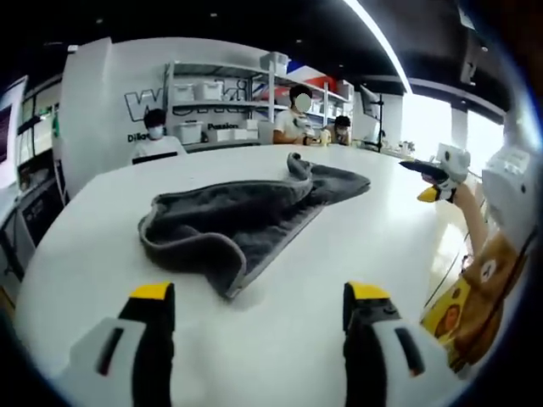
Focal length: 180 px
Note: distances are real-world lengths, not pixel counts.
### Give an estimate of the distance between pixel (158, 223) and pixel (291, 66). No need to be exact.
4.51 m

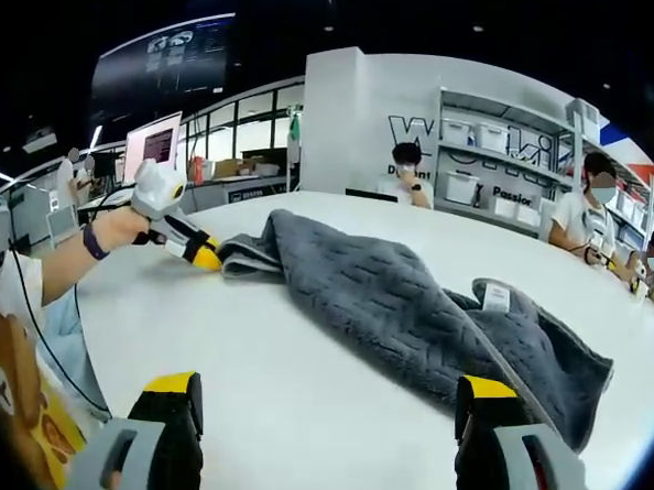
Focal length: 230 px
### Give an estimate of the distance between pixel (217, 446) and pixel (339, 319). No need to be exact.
0.16 m

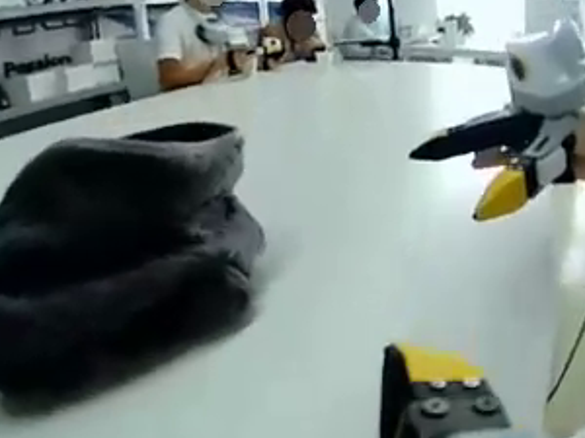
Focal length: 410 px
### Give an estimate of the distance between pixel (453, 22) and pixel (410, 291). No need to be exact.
4.28 m

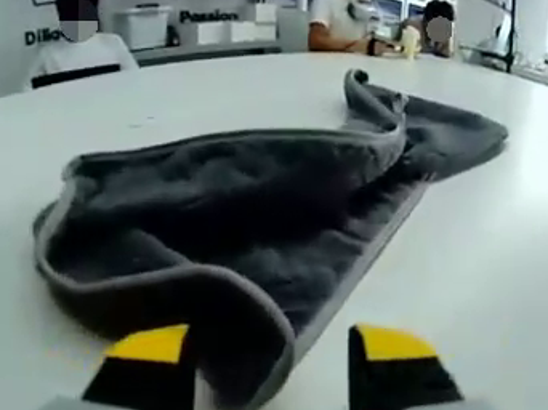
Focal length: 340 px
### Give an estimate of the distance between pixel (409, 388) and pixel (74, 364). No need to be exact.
0.16 m

